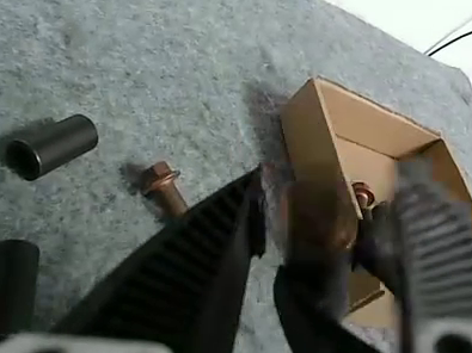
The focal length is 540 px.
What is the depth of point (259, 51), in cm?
41.8
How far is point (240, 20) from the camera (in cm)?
42.9
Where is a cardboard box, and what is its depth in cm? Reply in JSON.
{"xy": [317, 131], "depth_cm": 33.7}
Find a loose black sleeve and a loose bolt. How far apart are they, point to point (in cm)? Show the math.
Loose black sleeve: pixel (54, 144), depth: about 22.1 cm
Loose bolt: pixel (164, 185), depth: about 25.2 cm
Difference in the image plane: about 4.3 cm
Depth difference = 25.2 - 22.1 = 3.1 cm
Total distance = sqrt(difference in the image plane^2 + depth difference^2) = sqrt(4.3^2 + 3.1^2) = 5.3 cm
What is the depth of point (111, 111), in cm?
27.3
